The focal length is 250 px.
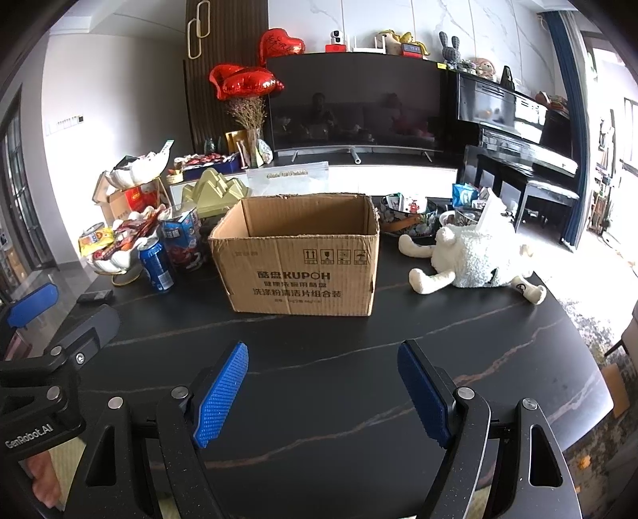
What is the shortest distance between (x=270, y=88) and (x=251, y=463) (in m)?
1.638

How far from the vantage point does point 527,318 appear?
34.6 centimetres

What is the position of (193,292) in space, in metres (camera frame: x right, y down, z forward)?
(-0.266, 0.037, 0.456)

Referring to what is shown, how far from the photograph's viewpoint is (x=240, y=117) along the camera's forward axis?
1.346 meters

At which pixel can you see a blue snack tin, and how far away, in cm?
(183, 240), 46.9 cm

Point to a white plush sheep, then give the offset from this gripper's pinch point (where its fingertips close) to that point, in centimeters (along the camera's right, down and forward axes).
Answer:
(474, 260), offset (27.4, -6.3, 25.6)

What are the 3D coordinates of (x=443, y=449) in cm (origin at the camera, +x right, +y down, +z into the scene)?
(14.2, 20.6, 20.9)

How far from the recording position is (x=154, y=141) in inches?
86.98

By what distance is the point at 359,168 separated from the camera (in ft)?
4.480

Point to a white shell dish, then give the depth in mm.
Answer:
[115,248], 431 mm

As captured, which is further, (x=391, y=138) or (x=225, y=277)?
(x=391, y=138)

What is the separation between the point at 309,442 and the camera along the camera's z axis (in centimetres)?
23.7

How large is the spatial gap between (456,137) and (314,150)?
100.9 cm

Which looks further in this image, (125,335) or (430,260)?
(430,260)

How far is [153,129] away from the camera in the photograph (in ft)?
6.997

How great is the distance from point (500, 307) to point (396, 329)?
226 mm

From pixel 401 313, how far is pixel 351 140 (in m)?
1.525

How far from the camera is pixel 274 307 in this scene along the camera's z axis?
15.40 inches

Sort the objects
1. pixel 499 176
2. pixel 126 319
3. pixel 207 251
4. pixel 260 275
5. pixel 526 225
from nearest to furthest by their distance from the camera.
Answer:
pixel 260 275, pixel 126 319, pixel 207 251, pixel 499 176, pixel 526 225

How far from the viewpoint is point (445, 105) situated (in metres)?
1.302

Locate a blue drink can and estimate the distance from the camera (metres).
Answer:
[156, 264], 0.421 metres
